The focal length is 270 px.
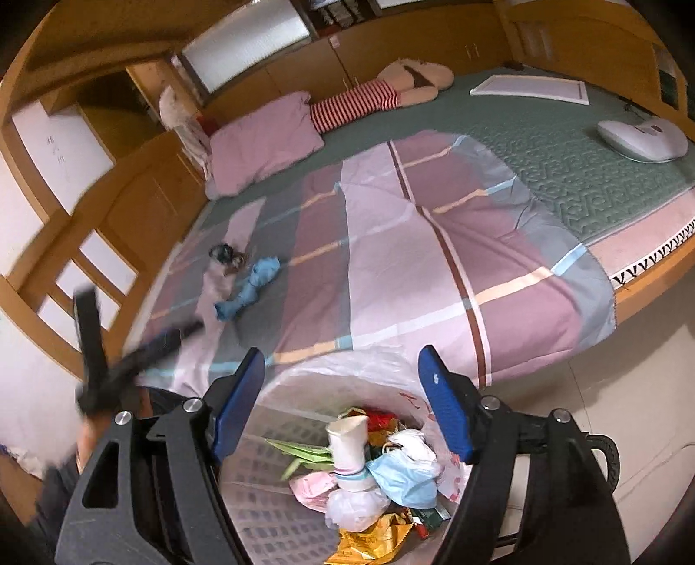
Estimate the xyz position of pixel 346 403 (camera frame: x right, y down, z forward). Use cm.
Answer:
(0.3, 15.9, 32.6)

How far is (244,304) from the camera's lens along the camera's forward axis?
18.37 inches

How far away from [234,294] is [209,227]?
0.515 meters

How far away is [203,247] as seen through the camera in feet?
2.591

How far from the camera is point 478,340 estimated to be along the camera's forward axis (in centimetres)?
27.3

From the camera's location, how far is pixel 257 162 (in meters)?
0.958

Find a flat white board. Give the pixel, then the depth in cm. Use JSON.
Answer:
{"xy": [530, 89], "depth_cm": 64.0}

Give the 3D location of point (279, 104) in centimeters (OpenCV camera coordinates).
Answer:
(-29.8, -82.2, 101.3)

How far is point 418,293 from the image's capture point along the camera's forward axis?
33.4 cm

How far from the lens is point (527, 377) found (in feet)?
0.857

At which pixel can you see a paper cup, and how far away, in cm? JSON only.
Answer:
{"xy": [350, 448], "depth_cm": 26.0}

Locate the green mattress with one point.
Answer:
[565,144]

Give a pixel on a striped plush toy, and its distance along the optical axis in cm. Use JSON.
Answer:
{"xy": [378, 98], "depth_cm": 95.7}

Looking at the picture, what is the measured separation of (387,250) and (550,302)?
9.84 inches

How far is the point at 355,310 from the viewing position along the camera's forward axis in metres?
0.360

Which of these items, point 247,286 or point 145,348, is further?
point 247,286

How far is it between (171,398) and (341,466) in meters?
0.275

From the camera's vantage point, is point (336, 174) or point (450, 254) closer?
point (450, 254)

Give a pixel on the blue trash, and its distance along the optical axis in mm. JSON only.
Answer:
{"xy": [248, 289], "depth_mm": 467}

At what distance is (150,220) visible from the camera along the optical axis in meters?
0.804

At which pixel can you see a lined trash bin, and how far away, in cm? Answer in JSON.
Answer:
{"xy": [287, 435], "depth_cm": 30.9}

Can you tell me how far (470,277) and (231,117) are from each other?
161.2cm

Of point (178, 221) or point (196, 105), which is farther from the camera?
point (196, 105)
